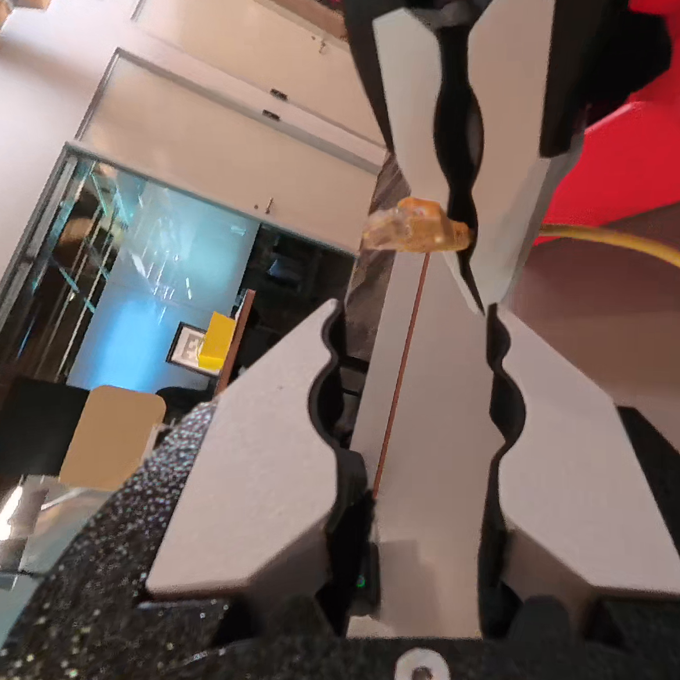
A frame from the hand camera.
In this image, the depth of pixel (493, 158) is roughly 5.3 in.
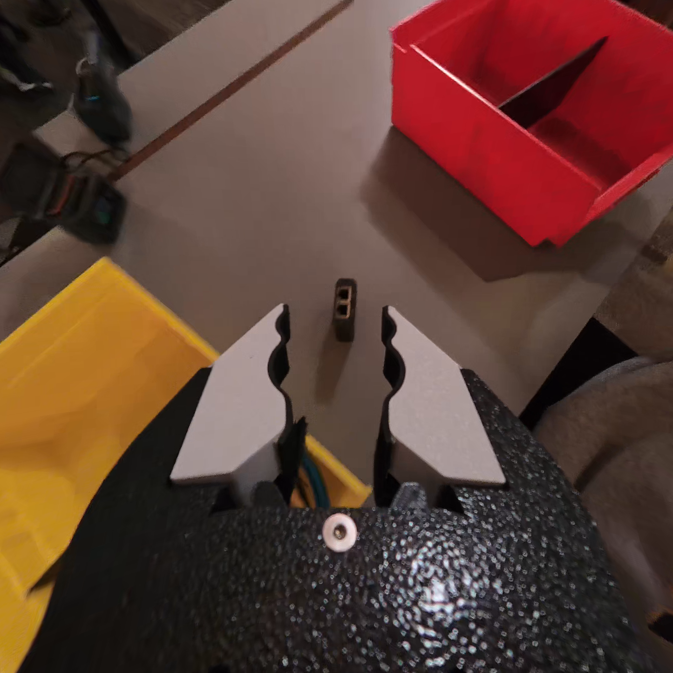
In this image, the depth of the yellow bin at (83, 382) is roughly 11.4 in.
